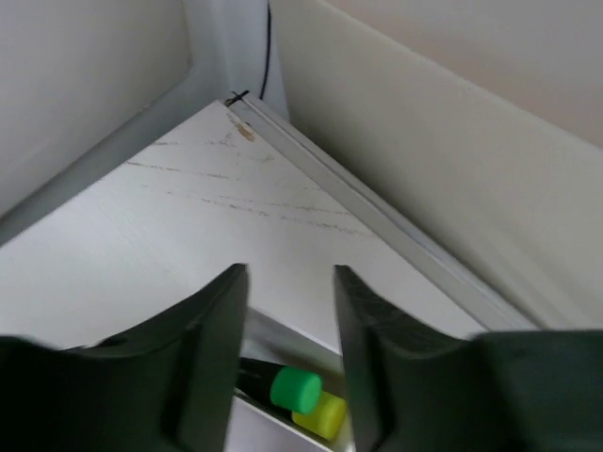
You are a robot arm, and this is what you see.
In this image, the depth of the surface at column 311, row 273 is roughly 36.5 centimetres.
Of the pair the surface at column 570, row 73 and the surface at column 252, row 288, the one farther out is the surface at column 252, row 288.
The image puts the surface at column 312, row 192 at a depth of 40.1 centimetres.
In the real scene, the surface at column 376, row 228 and the surface at column 570, row 73 are separated by 22.4 centimetres, point to point.
